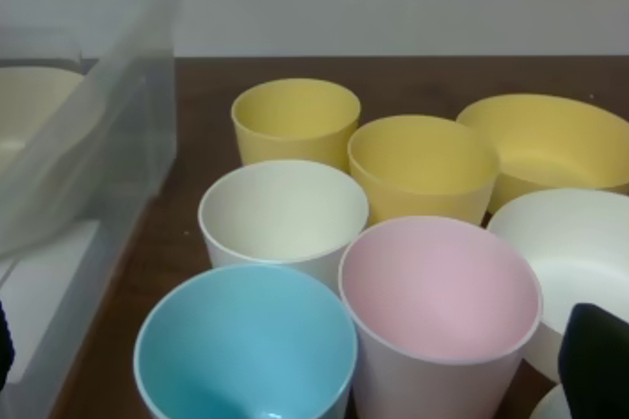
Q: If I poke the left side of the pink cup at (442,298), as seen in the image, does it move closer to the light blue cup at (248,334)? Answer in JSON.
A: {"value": "no"}
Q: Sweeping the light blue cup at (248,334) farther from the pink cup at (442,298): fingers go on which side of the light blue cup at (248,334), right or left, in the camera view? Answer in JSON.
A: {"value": "right"}
